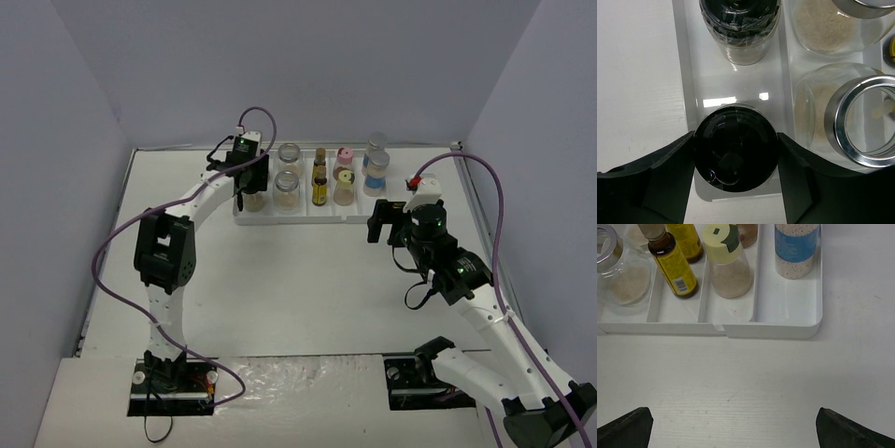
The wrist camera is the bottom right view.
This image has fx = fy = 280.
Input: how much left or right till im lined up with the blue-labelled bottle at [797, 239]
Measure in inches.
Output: 3.2 right
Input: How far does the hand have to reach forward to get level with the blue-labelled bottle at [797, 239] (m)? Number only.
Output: 0.279
